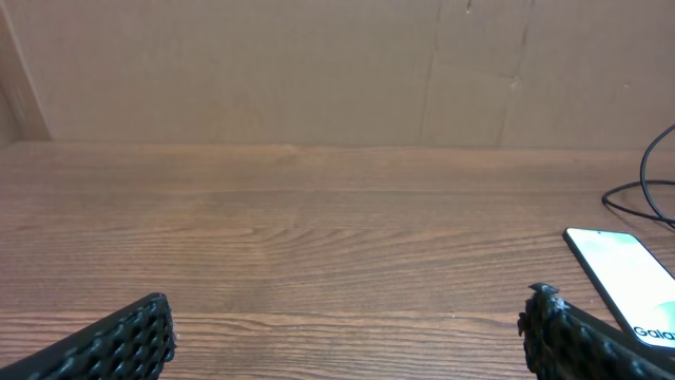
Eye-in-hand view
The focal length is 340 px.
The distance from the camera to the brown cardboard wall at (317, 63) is 55 centimeters.
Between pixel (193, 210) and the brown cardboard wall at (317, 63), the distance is 30 centimeters.
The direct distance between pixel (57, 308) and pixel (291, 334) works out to 21 centimeters.
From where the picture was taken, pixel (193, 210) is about 43 centimeters away.
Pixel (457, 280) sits 33 centimeters from the camera.
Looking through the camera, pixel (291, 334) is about 28 centimeters away.
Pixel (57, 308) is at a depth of 30 centimeters.
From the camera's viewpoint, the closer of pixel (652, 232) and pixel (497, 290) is pixel (497, 290).
